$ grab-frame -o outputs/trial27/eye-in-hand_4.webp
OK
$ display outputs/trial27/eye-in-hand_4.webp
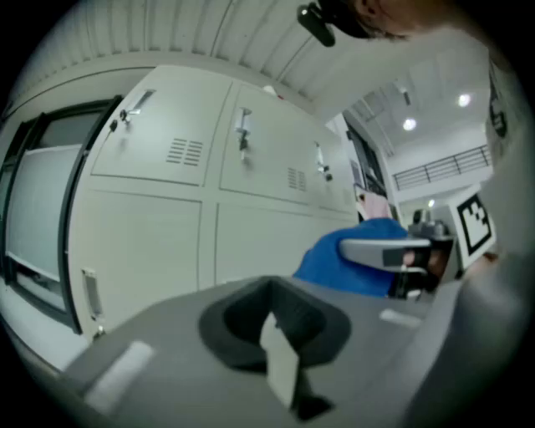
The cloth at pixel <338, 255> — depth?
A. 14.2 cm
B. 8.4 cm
A
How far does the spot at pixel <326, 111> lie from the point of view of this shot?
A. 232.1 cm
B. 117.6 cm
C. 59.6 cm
B
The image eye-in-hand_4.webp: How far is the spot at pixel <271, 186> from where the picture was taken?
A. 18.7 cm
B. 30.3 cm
B
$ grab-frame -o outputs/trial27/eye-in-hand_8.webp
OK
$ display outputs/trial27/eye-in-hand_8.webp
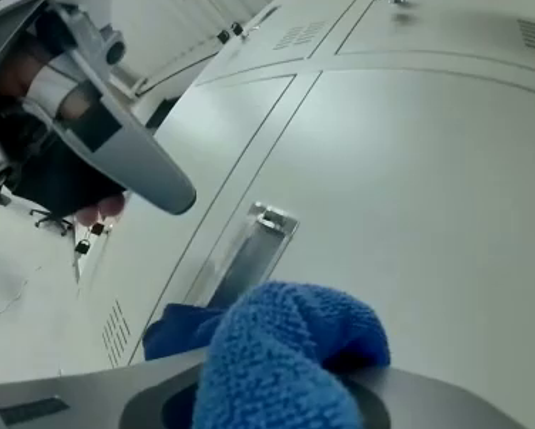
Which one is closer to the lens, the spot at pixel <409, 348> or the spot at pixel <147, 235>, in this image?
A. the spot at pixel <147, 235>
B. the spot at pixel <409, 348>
B
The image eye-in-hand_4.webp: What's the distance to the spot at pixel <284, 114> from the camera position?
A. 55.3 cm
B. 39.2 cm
B
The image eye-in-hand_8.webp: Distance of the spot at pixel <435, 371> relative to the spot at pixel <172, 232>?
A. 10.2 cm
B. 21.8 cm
B
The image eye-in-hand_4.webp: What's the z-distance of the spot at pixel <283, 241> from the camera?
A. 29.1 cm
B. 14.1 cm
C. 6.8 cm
A
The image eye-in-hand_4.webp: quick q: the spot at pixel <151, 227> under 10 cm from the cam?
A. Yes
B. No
B
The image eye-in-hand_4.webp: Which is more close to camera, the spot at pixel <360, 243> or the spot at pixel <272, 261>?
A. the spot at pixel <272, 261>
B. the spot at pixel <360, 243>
B
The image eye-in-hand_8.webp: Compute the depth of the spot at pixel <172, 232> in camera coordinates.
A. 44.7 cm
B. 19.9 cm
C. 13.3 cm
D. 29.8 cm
B
